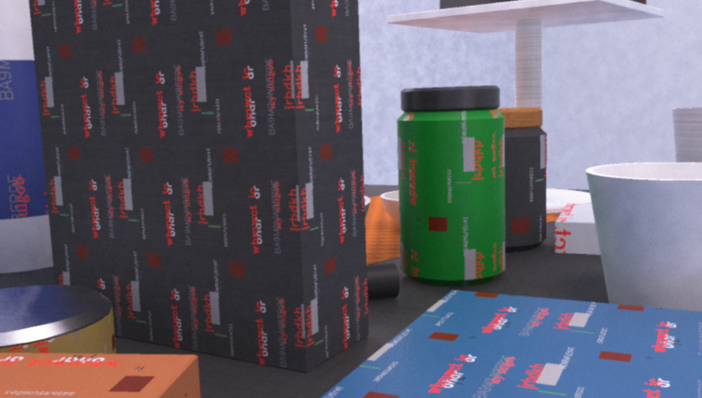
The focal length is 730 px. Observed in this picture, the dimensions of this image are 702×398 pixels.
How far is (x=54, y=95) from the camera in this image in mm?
380

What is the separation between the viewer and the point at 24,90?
53.1 centimetres

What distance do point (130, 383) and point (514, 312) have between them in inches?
7.26

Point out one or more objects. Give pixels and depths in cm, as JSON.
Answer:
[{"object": "jar", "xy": [452, 185], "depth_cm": 44.4}]

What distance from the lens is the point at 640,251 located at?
36.9 cm

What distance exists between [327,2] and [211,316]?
15.5cm

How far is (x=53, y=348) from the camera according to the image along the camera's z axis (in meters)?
0.289

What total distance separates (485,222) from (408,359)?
0.183 meters

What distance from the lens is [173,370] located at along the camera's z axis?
0.241m

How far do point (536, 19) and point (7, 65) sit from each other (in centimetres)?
49.6

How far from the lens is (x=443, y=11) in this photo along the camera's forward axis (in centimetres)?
69.6

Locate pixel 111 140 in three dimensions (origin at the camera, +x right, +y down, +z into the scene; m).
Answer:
(-0.120, -0.029, 0.363)

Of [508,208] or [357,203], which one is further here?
[508,208]

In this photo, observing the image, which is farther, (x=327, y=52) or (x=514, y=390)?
(x=327, y=52)

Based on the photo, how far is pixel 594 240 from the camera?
1.741 ft

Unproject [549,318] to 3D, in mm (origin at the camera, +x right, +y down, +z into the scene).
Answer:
(90, 54, 330)

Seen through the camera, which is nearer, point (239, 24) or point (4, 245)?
point (239, 24)

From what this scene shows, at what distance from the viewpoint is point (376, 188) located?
3.172 feet
